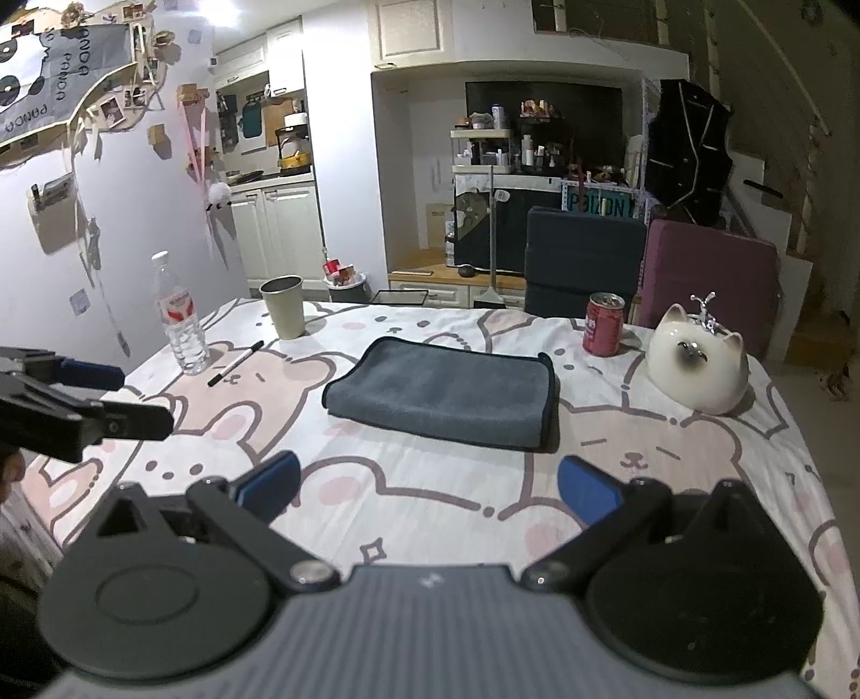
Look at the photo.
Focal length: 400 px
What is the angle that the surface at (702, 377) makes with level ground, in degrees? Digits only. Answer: 78
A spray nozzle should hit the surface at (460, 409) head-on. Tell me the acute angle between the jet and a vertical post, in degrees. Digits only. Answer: 17
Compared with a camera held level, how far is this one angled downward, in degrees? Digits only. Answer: 31
